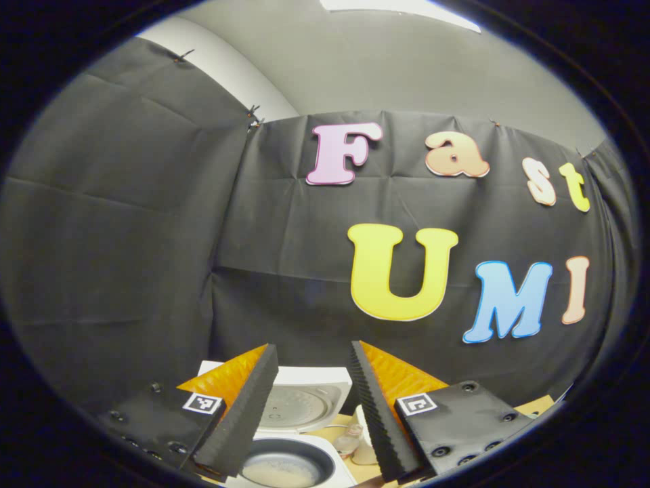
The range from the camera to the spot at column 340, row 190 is 79.4 cm.
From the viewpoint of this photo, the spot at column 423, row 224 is 66.9 cm away.
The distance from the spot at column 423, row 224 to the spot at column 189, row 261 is 85.7 cm.
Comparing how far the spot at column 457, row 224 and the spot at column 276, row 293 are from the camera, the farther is the spot at column 276, row 293.
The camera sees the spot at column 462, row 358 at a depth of 52.9 cm.
